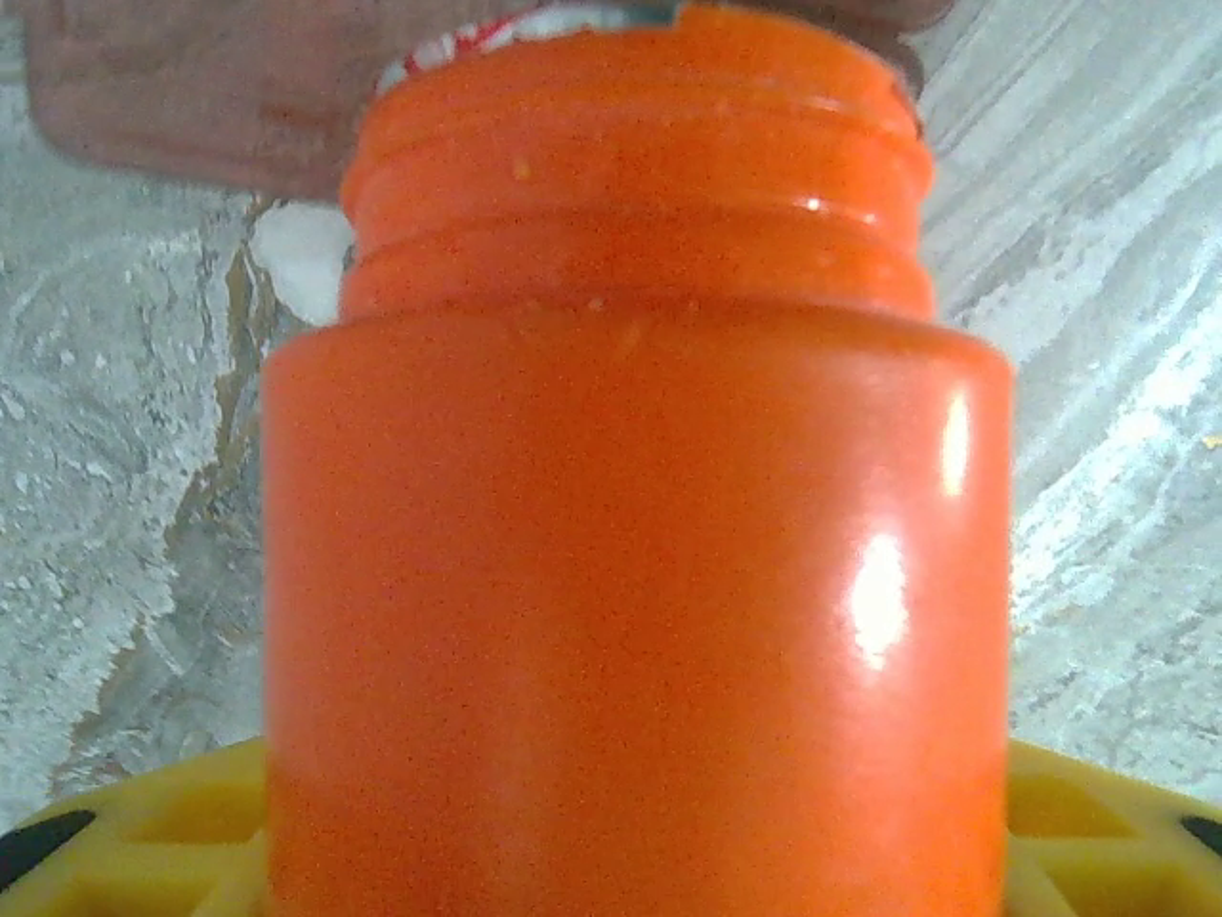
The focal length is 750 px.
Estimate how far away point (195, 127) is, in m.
0.109
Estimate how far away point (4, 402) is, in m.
0.137
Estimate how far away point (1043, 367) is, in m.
0.095
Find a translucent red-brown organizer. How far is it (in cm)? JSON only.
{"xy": [243, 94], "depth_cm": 10.6}
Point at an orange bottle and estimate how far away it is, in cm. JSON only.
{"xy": [638, 457], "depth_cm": 4.7}
